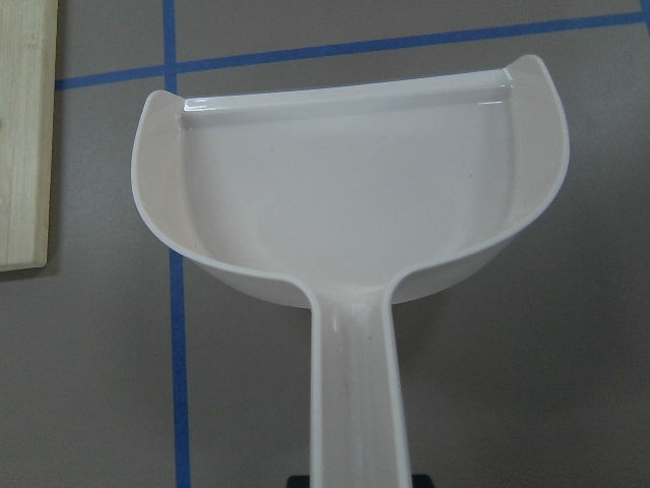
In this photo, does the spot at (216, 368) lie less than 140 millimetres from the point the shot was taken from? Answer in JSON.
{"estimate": false}
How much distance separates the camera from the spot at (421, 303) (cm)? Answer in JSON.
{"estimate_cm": 33.8}
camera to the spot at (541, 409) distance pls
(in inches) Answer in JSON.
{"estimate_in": 12.6}
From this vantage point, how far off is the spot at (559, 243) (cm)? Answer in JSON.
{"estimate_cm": 34.4}
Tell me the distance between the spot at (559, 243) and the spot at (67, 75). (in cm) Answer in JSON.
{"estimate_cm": 41.2}
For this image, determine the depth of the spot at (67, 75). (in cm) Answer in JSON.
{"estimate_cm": 39.1}
